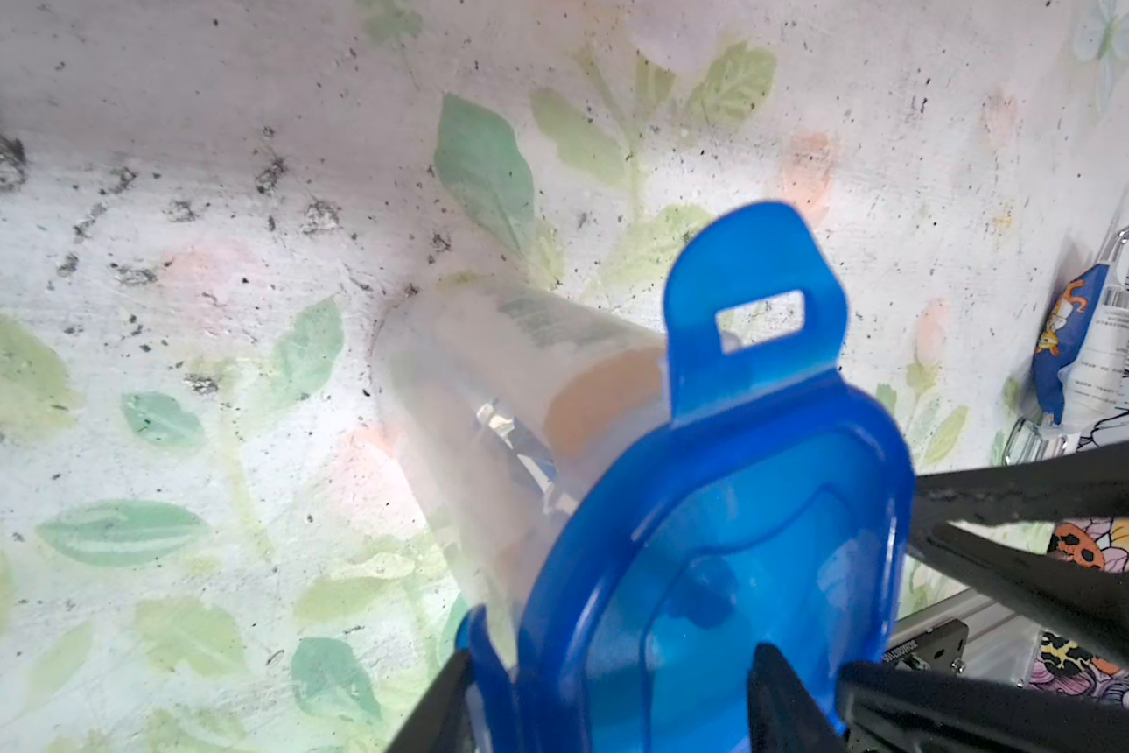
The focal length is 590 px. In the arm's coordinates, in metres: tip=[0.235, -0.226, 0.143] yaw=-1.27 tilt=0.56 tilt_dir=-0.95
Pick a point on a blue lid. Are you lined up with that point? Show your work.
Blue lid: at (705, 559)
Going straight down, the gripper lands at: (620, 683)
Error right in the image ≈ 0.013 m
Error up in the image ≈ 0.019 m
Image right, in the arm's axes = (cos(yaw), sin(yaw)) = (cos(-1.27), sin(-1.27)) = (0.296, -0.955)
Image up, in the arm's axes = (-sin(yaw), cos(yaw)) = (0.955, 0.296)
Move = error right * image right + error up * image up = 0.013 * (0.296, -0.955) + 0.019 * (0.955, 0.296) = (0.022, -0.007) m
New position = tip + move = (0.235, -0.226) + (0.022, -0.007) = (0.257, -0.233) m
Length of the move = sqrt(0.022^2 + (-0.007)^2) = 0.023 m
Lined up (within 0.02 m)? 0.023 >= 0.02, so no
